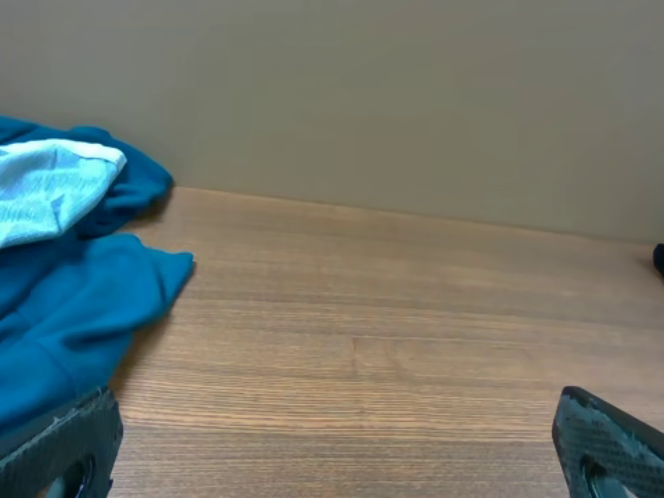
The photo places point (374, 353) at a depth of 379 millimetres.
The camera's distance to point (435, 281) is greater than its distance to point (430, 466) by 207 millimetres.
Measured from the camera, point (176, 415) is 293 millimetres away.
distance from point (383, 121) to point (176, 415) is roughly 427 millimetres
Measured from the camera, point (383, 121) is 575 millimetres away.
